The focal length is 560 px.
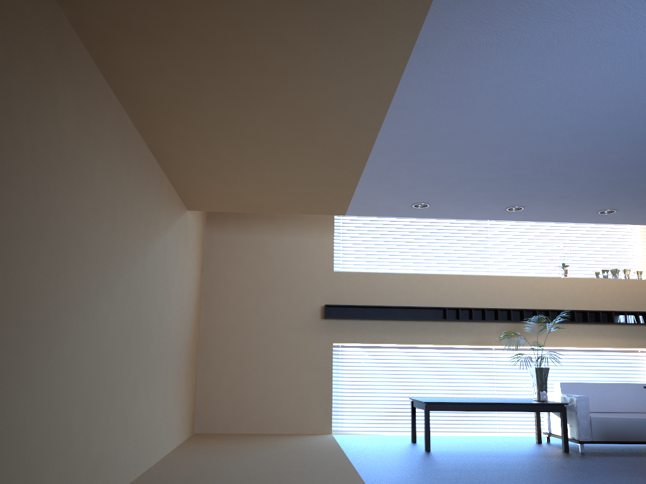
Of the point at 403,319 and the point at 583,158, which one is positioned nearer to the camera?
the point at 583,158

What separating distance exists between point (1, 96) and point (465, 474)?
16.6ft

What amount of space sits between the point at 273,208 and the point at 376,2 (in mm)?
4307

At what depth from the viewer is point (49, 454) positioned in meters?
3.21

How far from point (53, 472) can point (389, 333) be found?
20.5 ft

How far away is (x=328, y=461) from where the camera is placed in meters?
6.16

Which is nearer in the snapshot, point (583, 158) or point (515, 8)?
point (515, 8)

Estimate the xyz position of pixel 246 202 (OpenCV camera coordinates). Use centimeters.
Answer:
(-95, -68, 699)

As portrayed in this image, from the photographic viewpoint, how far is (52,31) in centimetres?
310

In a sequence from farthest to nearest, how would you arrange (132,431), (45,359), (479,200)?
1. (479,200)
2. (132,431)
3. (45,359)

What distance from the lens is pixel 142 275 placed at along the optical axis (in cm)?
519

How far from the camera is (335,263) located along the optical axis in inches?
373

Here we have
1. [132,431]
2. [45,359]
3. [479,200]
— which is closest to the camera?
[45,359]

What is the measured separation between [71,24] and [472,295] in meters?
7.32

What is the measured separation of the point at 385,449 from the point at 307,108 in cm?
466

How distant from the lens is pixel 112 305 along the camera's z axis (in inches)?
170

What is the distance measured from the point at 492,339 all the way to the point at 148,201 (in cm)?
605

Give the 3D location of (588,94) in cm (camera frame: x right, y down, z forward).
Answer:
(195, -119, 410)

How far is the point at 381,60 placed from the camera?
12.1 ft

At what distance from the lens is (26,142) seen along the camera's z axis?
282cm

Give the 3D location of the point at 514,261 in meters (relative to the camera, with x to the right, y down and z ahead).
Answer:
(3.32, 0.08, 9.69)

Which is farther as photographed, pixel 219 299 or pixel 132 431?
pixel 219 299

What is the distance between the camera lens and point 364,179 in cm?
606
